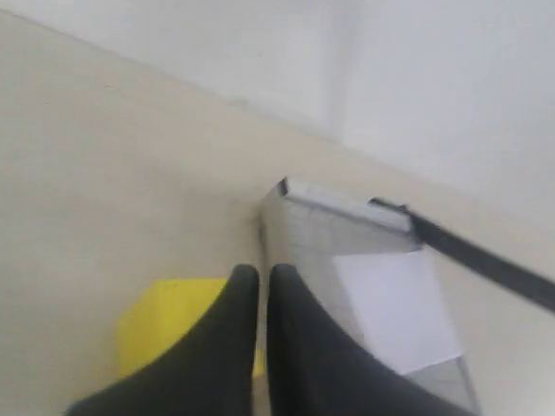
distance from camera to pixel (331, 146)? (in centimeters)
59.4 centimeters
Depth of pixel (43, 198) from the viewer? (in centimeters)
34.2 centimeters
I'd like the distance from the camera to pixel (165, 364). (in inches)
2.8 inches
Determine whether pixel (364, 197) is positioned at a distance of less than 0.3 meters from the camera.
No
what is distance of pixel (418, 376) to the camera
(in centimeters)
39.6 centimeters
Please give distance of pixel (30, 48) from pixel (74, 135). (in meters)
0.106 meters
